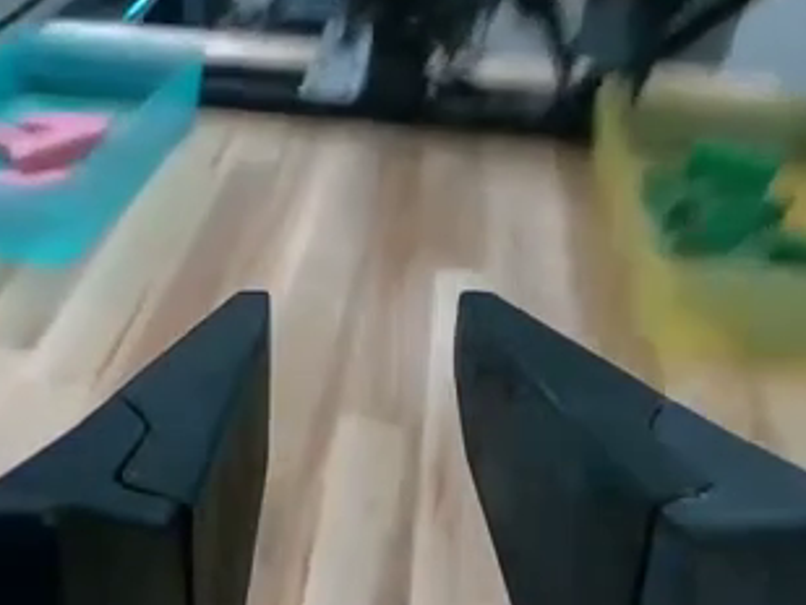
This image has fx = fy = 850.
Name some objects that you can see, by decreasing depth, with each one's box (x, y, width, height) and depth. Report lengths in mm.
pink block: [8, 115, 102, 57], 656 mm
green block: [683, 141, 100, 55], 633 mm
green block: [642, 170, 54, 62], 608 mm
green block: [668, 198, 117, 58], 581 mm

